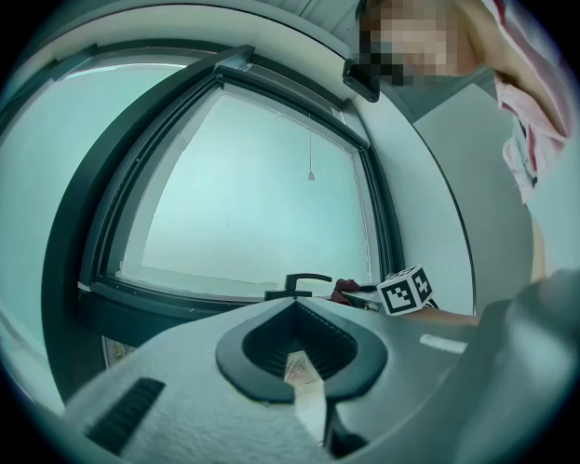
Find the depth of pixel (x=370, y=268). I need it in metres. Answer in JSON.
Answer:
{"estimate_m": 0.522}
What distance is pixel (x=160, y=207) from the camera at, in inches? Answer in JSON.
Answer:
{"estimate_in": 9.9}
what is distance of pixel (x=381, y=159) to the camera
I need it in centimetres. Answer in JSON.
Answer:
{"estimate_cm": 63.9}
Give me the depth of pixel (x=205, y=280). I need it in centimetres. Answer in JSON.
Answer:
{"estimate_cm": 26.3}
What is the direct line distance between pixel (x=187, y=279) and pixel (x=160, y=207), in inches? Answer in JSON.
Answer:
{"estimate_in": 6.9}
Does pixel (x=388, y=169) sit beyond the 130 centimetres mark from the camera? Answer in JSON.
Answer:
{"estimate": false}
